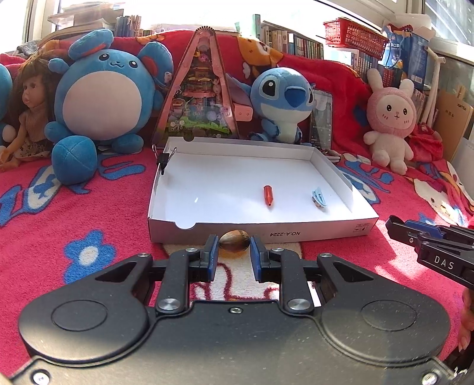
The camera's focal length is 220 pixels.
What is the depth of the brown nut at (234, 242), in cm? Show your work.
True size ~ 1.6 cm
Endpoints: (234, 230), (234, 252)
Apparent size = 252 - 230 = 22 px
Distance = focal length * true size / apparent size = 220 * 1.6 / 22 = 16.0 cm
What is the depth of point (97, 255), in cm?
19.3
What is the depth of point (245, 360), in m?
0.04
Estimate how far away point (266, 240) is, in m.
0.24
